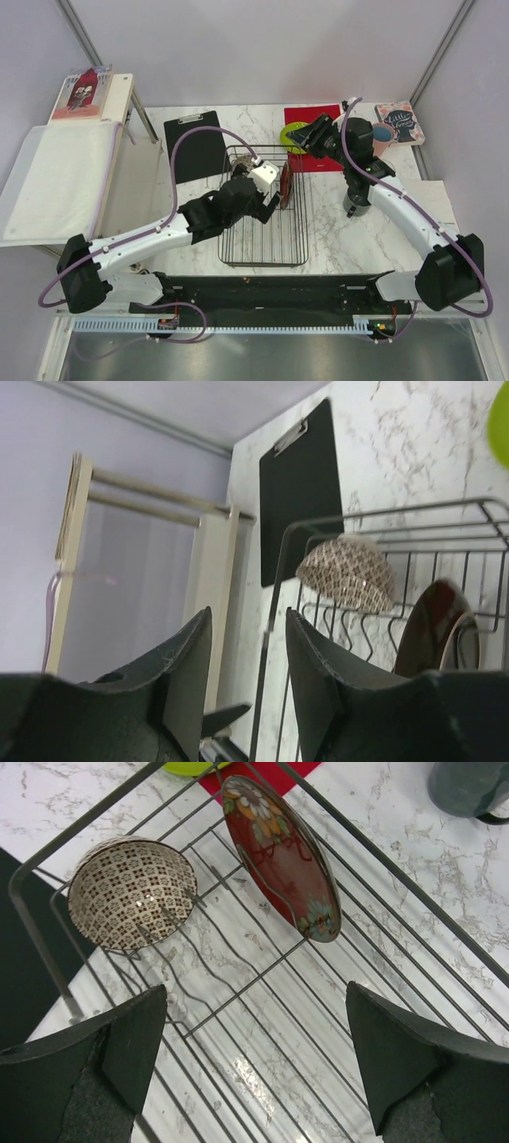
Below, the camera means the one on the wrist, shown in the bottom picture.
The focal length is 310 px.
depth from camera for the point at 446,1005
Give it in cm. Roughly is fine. ~31 centimeters
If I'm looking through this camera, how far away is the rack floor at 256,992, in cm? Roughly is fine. ~33 centimeters
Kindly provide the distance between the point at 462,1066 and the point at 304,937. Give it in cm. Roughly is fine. ~27 centimeters
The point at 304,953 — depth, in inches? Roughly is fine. ~13 inches
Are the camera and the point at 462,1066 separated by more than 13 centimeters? no
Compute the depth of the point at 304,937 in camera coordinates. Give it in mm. ~331 millimeters
